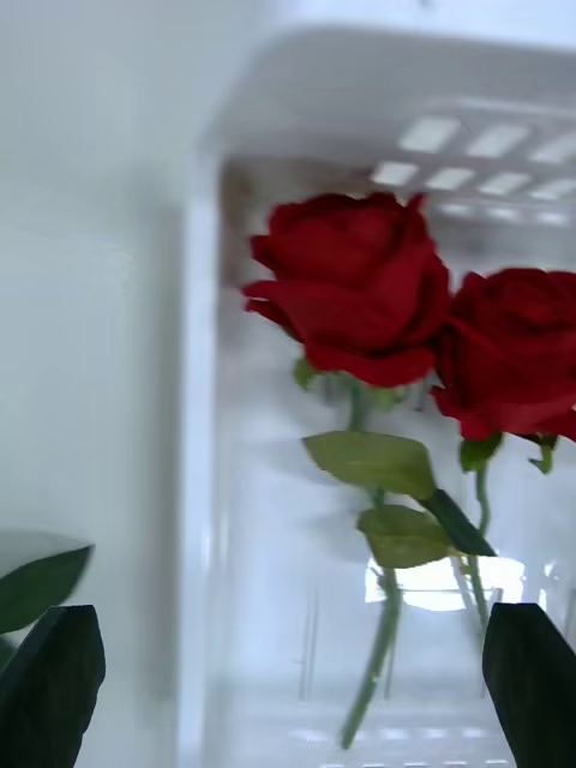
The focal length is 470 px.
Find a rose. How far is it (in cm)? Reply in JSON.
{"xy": [375, 289], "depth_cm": 16.9}
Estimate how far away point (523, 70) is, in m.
0.122
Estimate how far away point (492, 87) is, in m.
0.130
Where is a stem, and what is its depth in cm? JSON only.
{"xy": [390, 612], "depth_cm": 27.0}
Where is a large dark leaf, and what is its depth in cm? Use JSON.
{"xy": [23, 595], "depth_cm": 25.4}
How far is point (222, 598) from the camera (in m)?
0.259
